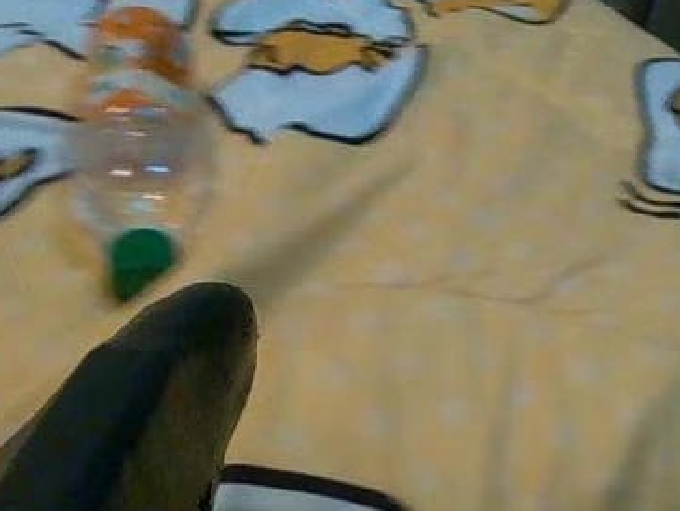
Input: The small bottle at pixel (138, 157) closer than 15 centimetres to the lens?
Output: no
Input: Which one is closer up, point (673, 209) or point (269, 278)?
Output: point (269, 278)
Input: Please verify whether the lens is less than 75 centimetres from point (358, 273).
Output: yes
Input: Is point (81, 329) nearer than 20 centimetres to the camera or not?
Output: no
Input: In this picture, how far from the camera is point (4, 375)?
Output: 26.8 centimetres
